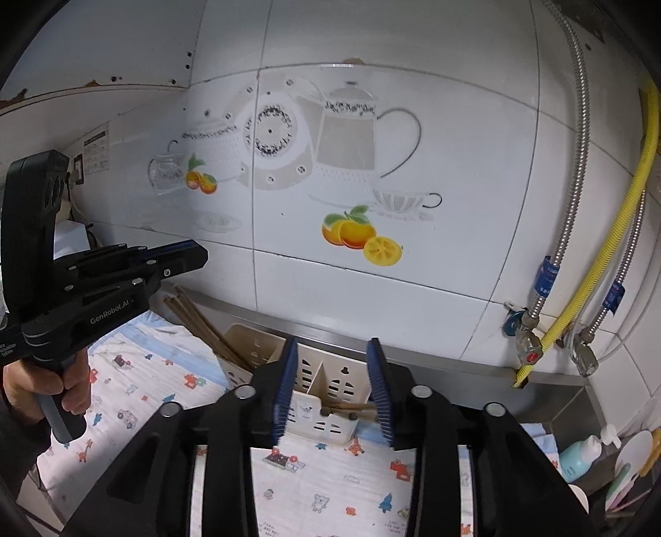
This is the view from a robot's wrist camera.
farther one between the cream holder at (322, 386) and the chopsticks at (351, 409) ... cream holder
pixel (183, 121) depth estimate (inches) ... 11
the printed cloth at (136, 396) depth from viewpoint (inches) ... 13
pixel (292, 447) depth beyond pixel (440, 144) (inches) ... 3
